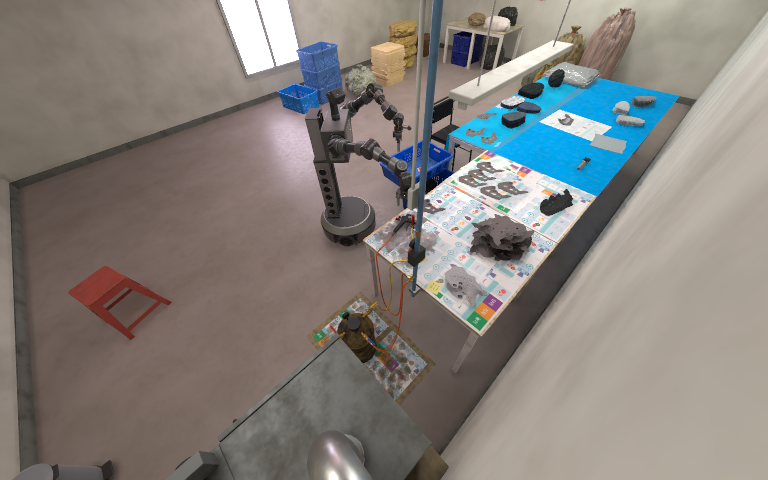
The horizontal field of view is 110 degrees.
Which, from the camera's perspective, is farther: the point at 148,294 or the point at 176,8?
the point at 176,8

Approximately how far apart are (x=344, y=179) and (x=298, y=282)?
1.577 m

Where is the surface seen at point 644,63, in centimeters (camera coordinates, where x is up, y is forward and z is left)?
(298.3, 463.5, -440.2)

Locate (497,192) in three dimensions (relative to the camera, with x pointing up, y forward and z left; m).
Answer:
(0.369, 2.131, -0.882)

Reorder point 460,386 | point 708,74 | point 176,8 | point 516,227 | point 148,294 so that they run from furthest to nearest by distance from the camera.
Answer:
point 708,74 > point 176,8 > point 148,294 > point 460,386 > point 516,227

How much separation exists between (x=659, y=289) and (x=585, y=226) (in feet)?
10.072

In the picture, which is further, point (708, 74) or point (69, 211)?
point (708, 74)

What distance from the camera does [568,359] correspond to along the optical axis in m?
0.523

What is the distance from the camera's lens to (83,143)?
3897 mm

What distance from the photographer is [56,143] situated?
372.1cm

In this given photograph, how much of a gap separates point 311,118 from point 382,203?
1.411m

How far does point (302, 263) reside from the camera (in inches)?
106.05

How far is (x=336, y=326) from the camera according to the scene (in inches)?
88.85

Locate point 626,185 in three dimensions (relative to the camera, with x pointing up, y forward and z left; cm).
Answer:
(65.0, 327.3, -289.4)

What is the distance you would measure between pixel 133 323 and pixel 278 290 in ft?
3.713

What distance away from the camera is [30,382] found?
6.710 feet

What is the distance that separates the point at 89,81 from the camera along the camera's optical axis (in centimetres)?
363.2

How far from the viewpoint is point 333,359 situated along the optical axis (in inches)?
36.42

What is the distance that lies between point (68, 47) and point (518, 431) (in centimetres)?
571.2

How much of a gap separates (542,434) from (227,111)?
19.790 feet

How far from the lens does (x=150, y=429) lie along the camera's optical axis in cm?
183.4

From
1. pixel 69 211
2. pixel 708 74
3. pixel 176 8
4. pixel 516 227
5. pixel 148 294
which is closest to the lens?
pixel 516 227

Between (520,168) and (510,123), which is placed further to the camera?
(510,123)
